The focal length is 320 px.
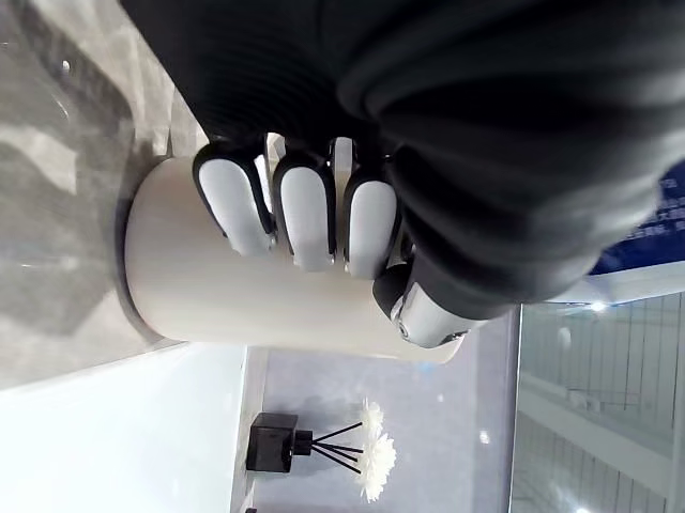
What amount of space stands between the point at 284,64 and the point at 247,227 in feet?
0.178

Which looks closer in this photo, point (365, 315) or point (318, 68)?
point (318, 68)

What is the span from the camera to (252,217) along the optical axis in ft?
0.338

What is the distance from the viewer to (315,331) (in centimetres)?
14.2

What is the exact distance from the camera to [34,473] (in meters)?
0.097

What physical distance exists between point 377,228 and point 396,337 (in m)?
0.063

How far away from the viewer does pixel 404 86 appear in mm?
50

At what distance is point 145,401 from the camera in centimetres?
15.2

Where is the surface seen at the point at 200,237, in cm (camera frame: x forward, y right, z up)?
(12.7, -5.9, 1.2)

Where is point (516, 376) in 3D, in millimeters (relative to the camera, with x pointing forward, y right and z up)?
(566, 289, -189)

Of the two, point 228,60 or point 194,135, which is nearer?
point 228,60

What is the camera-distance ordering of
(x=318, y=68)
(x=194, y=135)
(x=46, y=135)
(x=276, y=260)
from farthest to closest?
(x=194, y=135)
(x=276, y=260)
(x=46, y=135)
(x=318, y=68)

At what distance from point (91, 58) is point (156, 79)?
36mm

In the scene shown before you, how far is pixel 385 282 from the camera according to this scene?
11.2 centimetres

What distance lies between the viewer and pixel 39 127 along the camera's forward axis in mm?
86

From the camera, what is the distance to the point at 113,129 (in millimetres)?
114

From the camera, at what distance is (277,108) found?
7.6 cm

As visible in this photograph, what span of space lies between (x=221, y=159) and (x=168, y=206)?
0.186 feet

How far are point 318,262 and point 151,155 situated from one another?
0.088m

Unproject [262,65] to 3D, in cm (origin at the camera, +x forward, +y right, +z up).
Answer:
(6.4, -1.8, 4.0)

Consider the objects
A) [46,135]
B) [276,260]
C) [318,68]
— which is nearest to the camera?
[318,68]

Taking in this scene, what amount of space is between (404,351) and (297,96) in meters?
0.112
